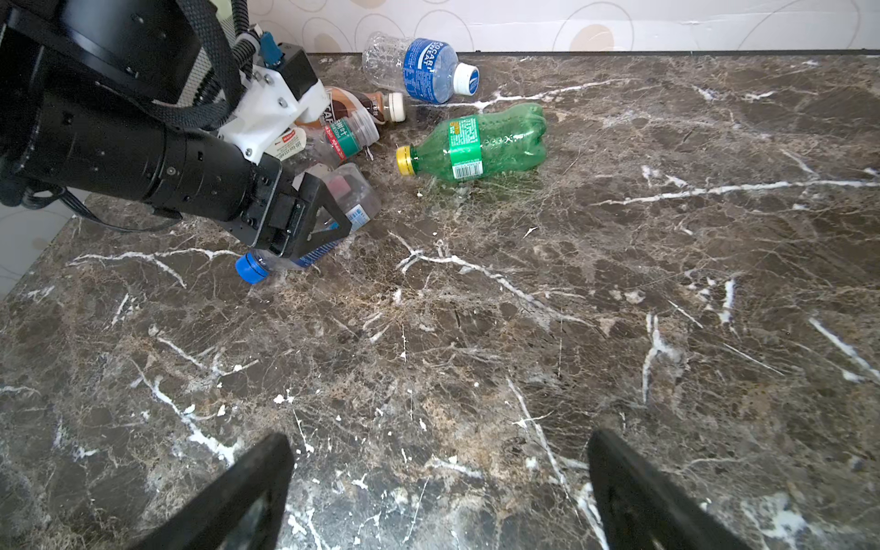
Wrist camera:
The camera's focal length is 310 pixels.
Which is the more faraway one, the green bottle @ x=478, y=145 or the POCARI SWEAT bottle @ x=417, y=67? The POCARI SWEAT bottle is further away.
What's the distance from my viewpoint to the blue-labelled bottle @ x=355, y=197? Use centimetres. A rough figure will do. Close to 34 centimetres.
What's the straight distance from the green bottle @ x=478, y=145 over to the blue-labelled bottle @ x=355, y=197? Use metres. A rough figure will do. Best guess: 0.14 metres.
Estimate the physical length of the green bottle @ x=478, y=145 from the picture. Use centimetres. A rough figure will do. Estimated 16 centimetres.
